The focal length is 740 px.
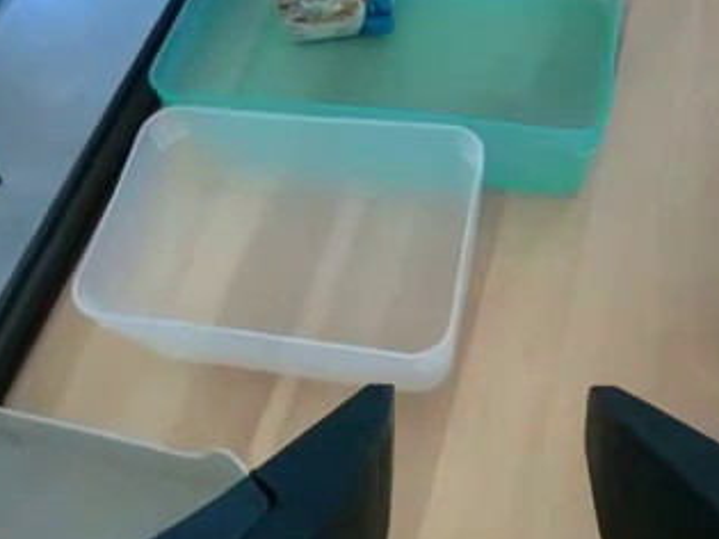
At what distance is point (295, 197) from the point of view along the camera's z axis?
1.466 feet

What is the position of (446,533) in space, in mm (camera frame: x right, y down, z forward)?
(41, 123, 340)

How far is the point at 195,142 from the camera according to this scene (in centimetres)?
42.8

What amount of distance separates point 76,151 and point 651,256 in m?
1.518

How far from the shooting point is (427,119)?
37.3 cm

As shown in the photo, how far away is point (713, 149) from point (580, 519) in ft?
0.750

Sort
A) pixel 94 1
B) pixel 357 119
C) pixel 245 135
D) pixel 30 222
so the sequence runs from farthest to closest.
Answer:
1. pixel 94 1
2. pixel 30 222
3. pixel 245 135
4. pixel 357 119

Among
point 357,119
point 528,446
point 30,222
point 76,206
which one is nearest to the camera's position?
point 528,446

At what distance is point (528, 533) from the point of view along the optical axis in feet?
1.093

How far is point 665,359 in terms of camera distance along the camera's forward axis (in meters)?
0.361

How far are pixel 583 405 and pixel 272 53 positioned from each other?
0.312 metres

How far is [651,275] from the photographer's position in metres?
0.384

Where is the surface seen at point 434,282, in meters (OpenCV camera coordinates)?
(0.042, 0.007, 0.405)

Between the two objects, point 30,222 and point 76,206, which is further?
point 30,222

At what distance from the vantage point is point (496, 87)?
18.33 inches

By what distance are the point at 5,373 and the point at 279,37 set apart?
10.84 inches

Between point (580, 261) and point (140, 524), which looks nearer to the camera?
point (140, 524)

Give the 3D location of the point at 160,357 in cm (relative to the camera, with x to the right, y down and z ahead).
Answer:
(-10.7, 4.8, 41.3)

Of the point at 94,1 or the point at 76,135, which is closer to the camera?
the point at 76,135

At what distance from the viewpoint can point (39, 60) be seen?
6.063 ft

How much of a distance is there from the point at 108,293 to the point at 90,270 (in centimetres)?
2.0

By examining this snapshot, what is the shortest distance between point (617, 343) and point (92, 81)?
166.8cm

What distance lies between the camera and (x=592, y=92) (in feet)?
1.476
